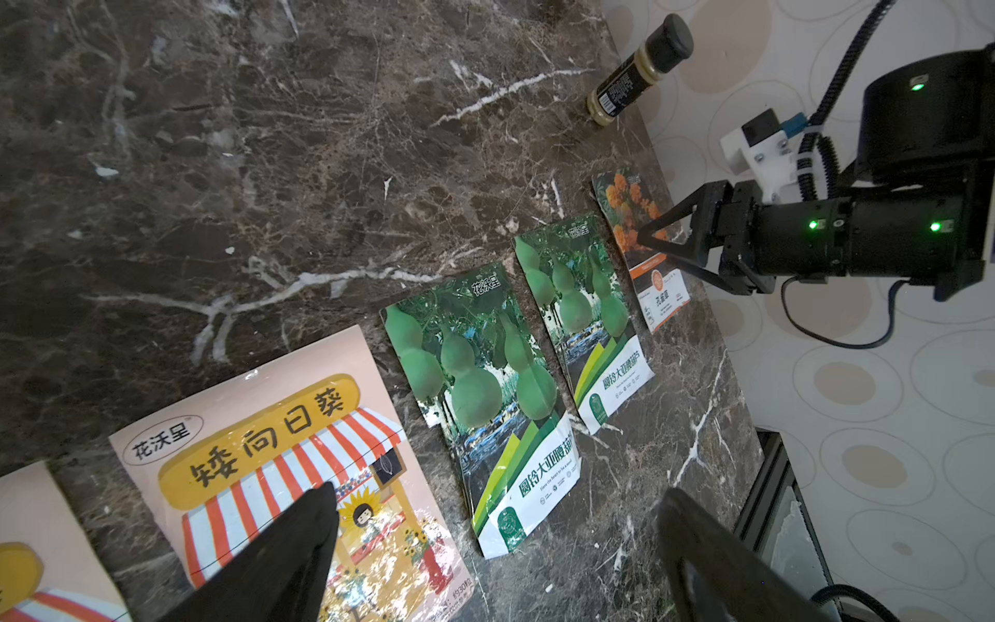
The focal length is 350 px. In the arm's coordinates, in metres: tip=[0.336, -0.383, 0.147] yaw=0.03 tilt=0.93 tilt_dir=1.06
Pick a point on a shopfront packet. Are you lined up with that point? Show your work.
Shopfront packet: pixel (298, 424)
Where the gripper would land if lowered straight down: (362, 464)
Offset right in the image ≈ -0.034 m
Offset up in the image ≈ 0.021 m
Image right, in the arm's axes = (cos(yaw), sin(yaw)) = (cos(0.03), sin(0.03)) = (1.000, 0.030)
Image up, in the arm's axes = (-sin(yaw), cos(yaw)) = (-0.030, 1.000)
Move = offset right × image right + offset up × image up = -0.034 × (1.000, 0.030) + 0.021 × (-0.030, 1.000) = (-0.035, 0.020) m
New position = tip + move = (0.336, -0.383) + (-0.035, 0.020) = (0.301, -0.363) m
Distance to move = √((-0.035)² + 0.020²) = 0.040 m
Lined up (within 0.02 m)? 0.040 ≥ 0.02, so no
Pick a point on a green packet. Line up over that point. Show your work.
Green packet: pixel (482, 383)
Where the gripper would land if lowered straight down: (362, 464)
Offset right in the image ≈ 0.076 m
Offset up in the image ≈ 0.047 m
Image right, in the arm's axes = (cos(yaw), sin(yaw)) = (cos(0.03), sin(0.03)) = (1.000, 0.030)
Image up, in the arm's axes = (-sin(yaw), cos(yaw)) = (-0.030, 1.000)
Move = offset right × image right + offset up × image up = 0.076 × (1.000, 0.030) + 0.047 × (-0.030, 1.000) = (0.075, 0.049) m
New position = tip + move = (0.336, -0.383) + (0.075, 0.049) = (0.411, -0.334) m
Distance to move = √(0.075² + 0.049²) = 0.090 m
Already lined up (within 0.02 m)? 0.090 ≥ 0.02, so no
